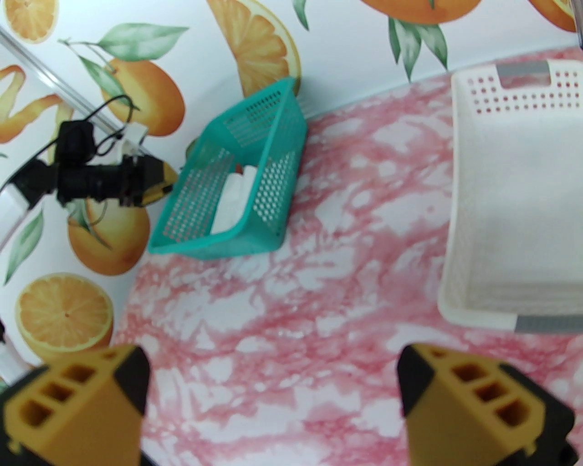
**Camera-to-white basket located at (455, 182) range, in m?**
0.223 m

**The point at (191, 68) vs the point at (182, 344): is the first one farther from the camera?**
yes

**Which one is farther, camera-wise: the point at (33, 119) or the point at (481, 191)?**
the point at (33, 119)

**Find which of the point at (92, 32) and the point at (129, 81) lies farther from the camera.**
the point at (129, 81)

